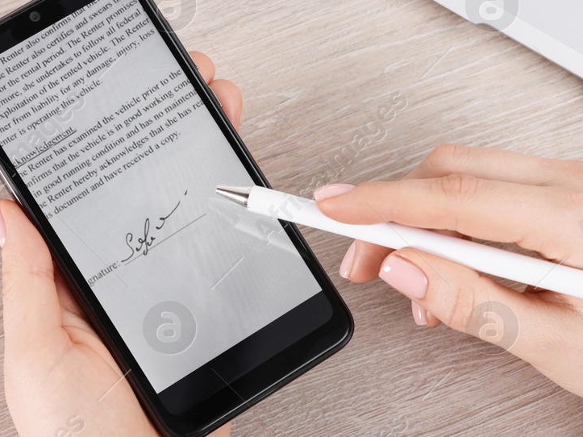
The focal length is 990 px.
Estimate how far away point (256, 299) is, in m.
0.335
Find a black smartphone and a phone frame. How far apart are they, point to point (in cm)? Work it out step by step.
Black smartphone: pixel (146, 199), depth: about 33.2 cm
Phone frame: pixel (75, 279), depth: about 32.6 cm
Offset across the image: about 3.4 cm
Depth offset = 33.2 - 32.6 = 0.6 cm
Total distance = sqrt(offset across the image^2 + depth offset^2) = sqrt(3.4^2 + 0.6^2) = 3.5 cm
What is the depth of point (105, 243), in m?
0.328
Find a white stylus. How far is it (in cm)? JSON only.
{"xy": [455, 251], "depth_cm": 30.3}
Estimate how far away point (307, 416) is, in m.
0.360
